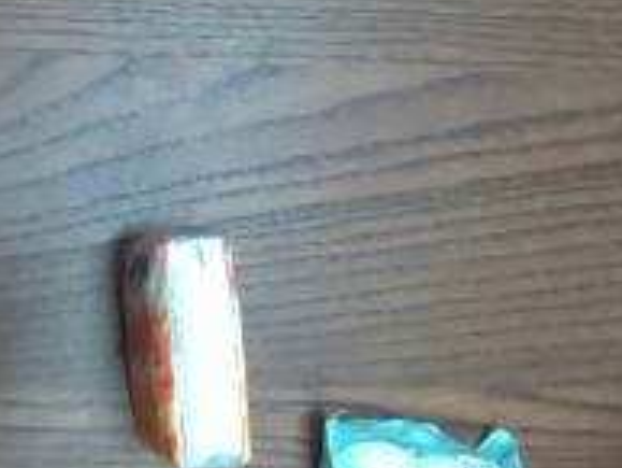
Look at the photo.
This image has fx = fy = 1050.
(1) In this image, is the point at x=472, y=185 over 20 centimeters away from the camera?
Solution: Yes.
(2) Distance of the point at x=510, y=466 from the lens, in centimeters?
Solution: 40.7 centimeters.
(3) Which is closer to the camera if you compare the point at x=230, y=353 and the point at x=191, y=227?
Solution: The point at x=230, y=353.
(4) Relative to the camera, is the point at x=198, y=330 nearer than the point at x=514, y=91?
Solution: Yes.
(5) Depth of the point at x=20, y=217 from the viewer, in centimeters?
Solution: 36.0 centimeters.
